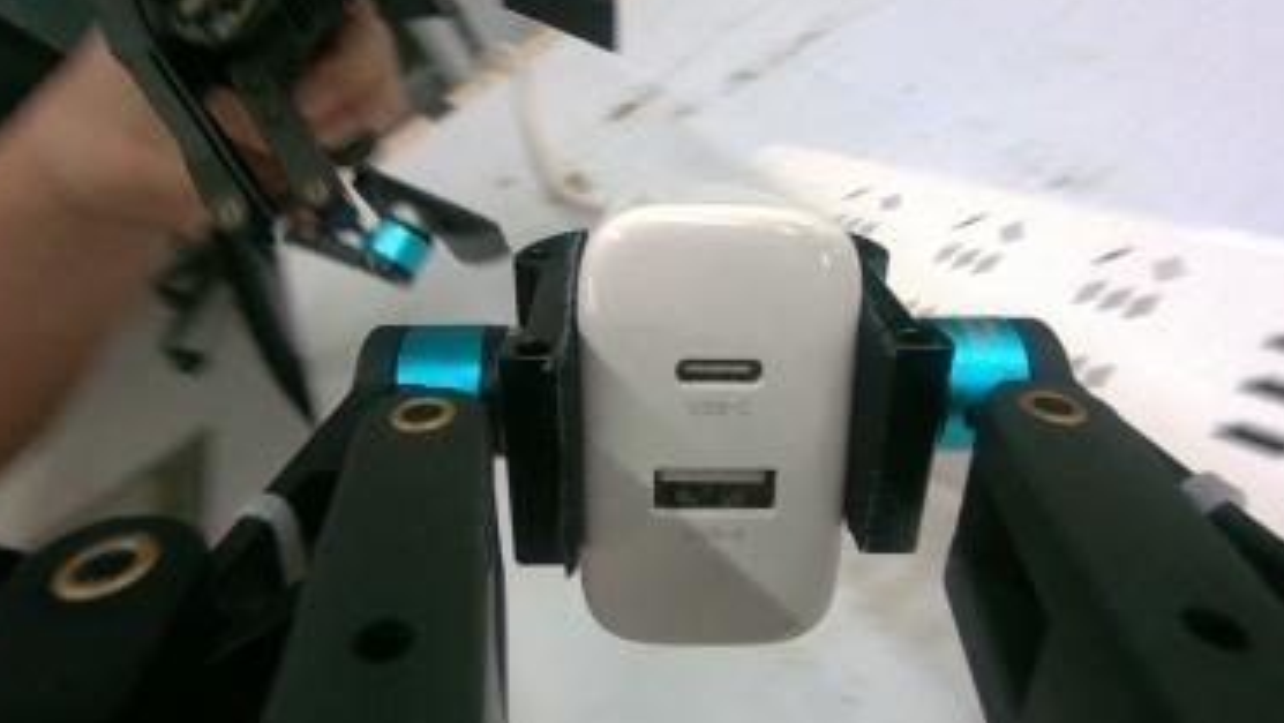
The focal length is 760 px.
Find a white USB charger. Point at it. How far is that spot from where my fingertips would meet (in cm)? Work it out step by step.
Where the fingertips would meet: at (692, 375), depth ≈ 11.2 cm
White USB charger: at (721, 420), depth ≈ 9.3 cm
Ahead = object depth − fingertip depth = 9.3 − 11.2 = -1.9 cm
Right of the fingertips ≈ 0.2 cm
Down from the fingertips ≈ 0.4 cm
Straight-line distance = √(ahead² + right² + down²) = √((-1.9)² + 0.2² + 0.4²) = 2.0 cm
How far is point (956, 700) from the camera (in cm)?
17.8
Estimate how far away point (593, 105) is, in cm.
45.1
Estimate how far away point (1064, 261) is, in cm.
21.1
